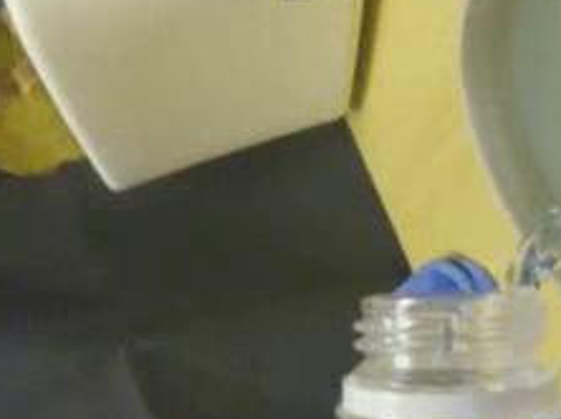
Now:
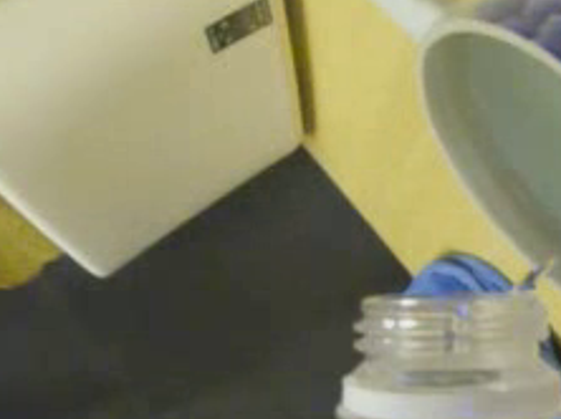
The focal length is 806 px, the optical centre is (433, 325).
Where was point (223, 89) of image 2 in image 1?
[284, 39]
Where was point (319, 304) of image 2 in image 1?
[316, 272]
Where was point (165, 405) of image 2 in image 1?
[133, 332]
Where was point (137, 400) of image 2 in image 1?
[108, 320]
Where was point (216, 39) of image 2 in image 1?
out of view
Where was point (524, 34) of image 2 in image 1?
out of view
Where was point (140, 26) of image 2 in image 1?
out of view
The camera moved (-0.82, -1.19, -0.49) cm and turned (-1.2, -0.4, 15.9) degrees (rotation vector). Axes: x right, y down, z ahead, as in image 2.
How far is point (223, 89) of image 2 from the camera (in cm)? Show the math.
In image 1: (284, 39)
Lens distortion: too large to triangulate
Depth ≈ 38.2 cm
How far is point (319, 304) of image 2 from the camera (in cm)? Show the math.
In image 1: (316, 272)
Lens distortion: too large to triangulate
Depth ≈ 53.8 cm
